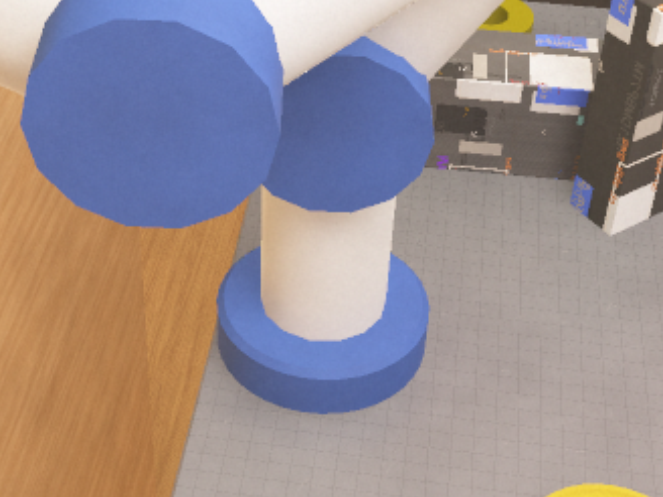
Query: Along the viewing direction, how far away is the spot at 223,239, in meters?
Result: about 2.03 m
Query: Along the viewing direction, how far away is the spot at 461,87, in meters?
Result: about 0.88 m
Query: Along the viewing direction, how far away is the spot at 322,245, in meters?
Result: about 0.70 m
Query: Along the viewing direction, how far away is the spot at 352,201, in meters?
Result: about 0.66 m
